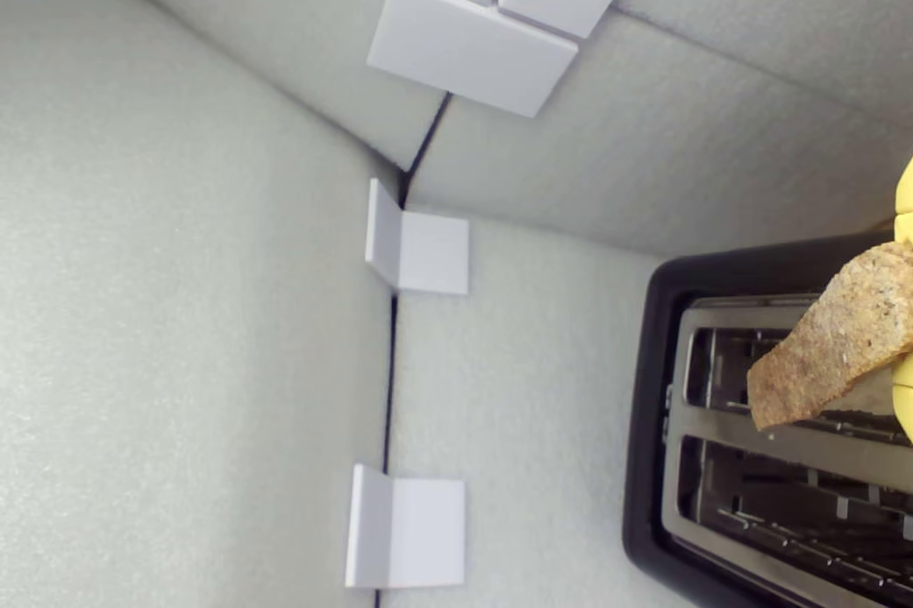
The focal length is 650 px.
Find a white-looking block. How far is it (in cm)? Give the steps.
Location: (450, 44)
Endpoints: (380, 18), (557, 81)
Size in the image = sqrt((557 - 380)^2 + (81 - 18)^2) = 188 px
Actual size ≈ 12.0 cm
Distance from the camera = focal length * actual size / size in the image = 650 * 12.0 / 188 = 41.5 cm
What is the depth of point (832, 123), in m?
0.506
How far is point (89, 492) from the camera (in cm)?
27.8
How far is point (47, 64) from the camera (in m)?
0.308
